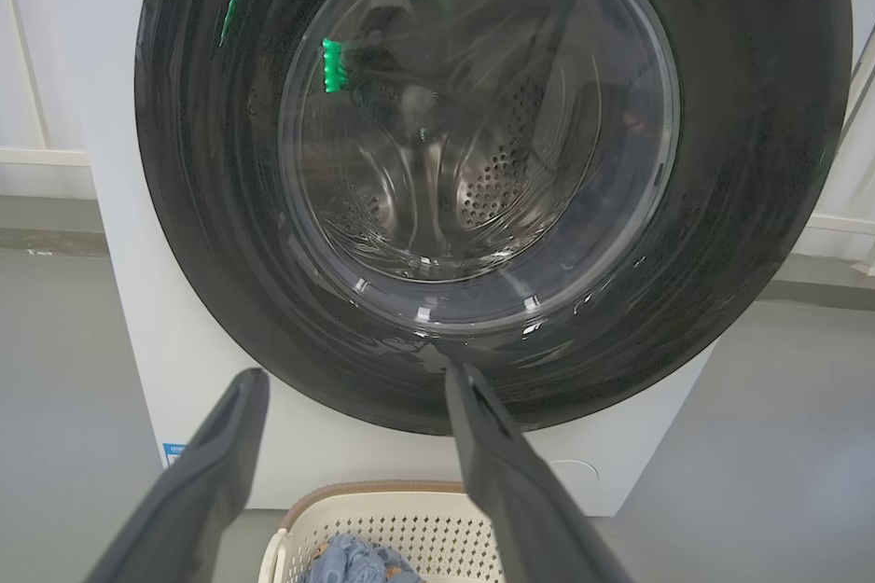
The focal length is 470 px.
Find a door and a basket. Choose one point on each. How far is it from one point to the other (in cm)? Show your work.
Door: pixel (754, 207), depth ≈ 30.4 cm
Basket: pixel (371, 505), depth ≈ 48.3 cm
Difference across the image ≈ 37.6 cm
Depth difference = 48.3 − 30.4 = 17.9 cm
Straight-line distance = √(difference across the image² + depth difference²) = √(37.6² + 17.9²) = 41.6 cm
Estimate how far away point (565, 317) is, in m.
0.392
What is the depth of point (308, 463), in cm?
52.0
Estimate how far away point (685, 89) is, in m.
0.288
